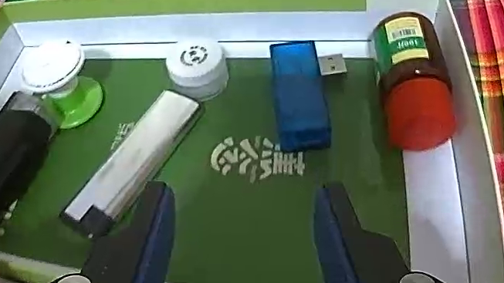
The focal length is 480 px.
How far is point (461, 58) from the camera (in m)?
0.180
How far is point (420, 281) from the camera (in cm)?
7.7
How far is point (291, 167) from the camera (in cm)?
19.2
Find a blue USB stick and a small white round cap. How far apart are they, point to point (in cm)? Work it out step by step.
Blue USB stick: pixel (299, 95), depth ≈ 19.9 cm
Small white round cap: pixel (195, 64), depth ≈ 21.5 cm
Gap in the image plane ≈ 4.7 cm
Depth gap = 21.5 − 19.9 = 1.6 cm
Straight-line distance = √(gap in the image plane² + depth gap²) = √(4.7² + 1.6²) = 5.0 cm
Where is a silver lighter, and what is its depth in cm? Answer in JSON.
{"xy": [132, 164], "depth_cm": 19.1}
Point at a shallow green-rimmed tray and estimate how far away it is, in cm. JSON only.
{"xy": [213, 5], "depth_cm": 23.3}
